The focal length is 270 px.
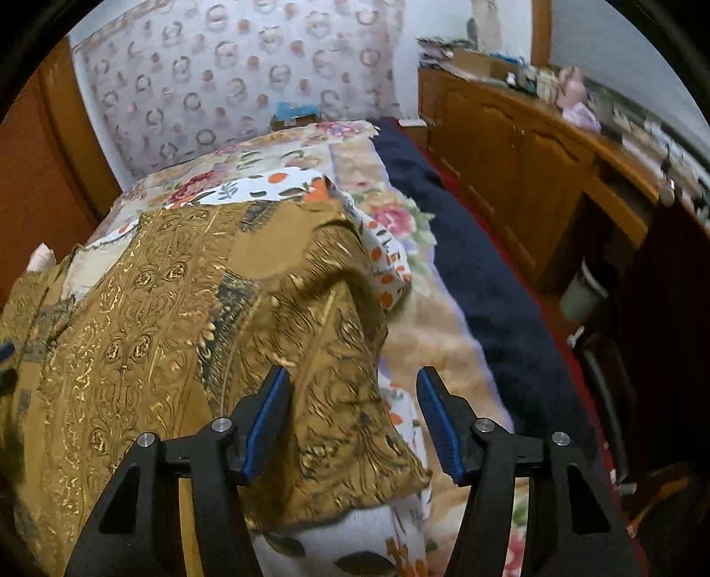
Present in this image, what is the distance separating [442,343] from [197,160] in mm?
1407

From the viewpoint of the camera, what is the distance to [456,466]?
0.06m

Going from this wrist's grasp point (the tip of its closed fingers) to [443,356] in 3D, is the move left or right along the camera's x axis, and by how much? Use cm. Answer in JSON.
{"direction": "right", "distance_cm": 14.9}

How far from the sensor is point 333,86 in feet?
4.78

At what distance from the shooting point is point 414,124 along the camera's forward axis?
65.95 inches

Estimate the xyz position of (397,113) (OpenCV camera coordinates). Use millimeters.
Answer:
(326, -1408, 1681)

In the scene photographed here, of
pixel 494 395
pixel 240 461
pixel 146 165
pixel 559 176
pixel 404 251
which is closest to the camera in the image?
pixel 240 461

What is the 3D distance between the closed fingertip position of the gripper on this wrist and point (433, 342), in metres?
0.35

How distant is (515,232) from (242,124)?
186.5 centimetres

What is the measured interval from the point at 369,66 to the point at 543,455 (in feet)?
6.92

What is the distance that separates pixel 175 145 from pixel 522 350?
230.3 cm

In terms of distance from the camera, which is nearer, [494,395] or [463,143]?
[494,395]

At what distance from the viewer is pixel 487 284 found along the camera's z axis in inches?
20.59

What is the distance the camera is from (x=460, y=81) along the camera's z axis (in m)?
1.08

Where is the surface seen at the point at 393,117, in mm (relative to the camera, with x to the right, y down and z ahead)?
(300, -1378, 1698)

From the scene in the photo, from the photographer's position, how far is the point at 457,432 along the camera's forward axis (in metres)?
0.07

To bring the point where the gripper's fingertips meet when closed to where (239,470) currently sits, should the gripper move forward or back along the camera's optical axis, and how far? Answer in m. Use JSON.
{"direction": "back", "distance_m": 0.069}

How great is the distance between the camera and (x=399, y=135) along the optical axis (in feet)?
3.41

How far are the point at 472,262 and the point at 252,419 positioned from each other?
1.889 ft

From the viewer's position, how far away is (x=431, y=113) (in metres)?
1.53

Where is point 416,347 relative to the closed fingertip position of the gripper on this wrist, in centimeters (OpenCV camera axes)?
(10.4, 3.9, 32.2)

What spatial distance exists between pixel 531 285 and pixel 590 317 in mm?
345

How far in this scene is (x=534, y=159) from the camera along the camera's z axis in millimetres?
844

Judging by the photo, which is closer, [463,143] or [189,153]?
[463,143]

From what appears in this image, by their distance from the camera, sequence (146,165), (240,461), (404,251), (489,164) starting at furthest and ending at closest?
(146,165)
(489,164)
(404,251)
(240,461)

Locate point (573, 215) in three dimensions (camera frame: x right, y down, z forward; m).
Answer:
(0.816, -0.323, 0.742)

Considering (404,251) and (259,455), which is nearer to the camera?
(259,455)
